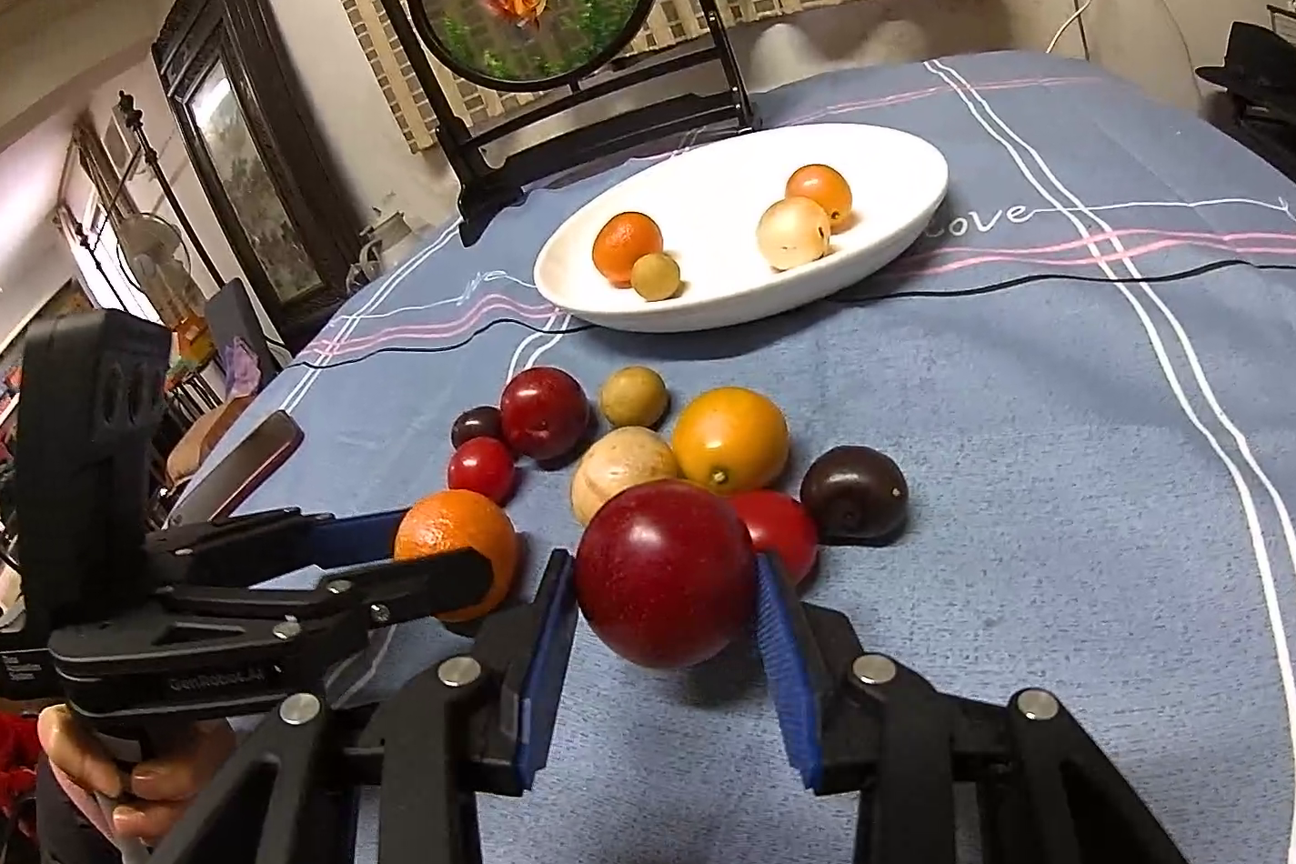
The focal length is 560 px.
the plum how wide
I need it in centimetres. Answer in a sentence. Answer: That'd be about 3.8 centimeters.
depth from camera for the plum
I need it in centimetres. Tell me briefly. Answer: 10.3 centimeters.
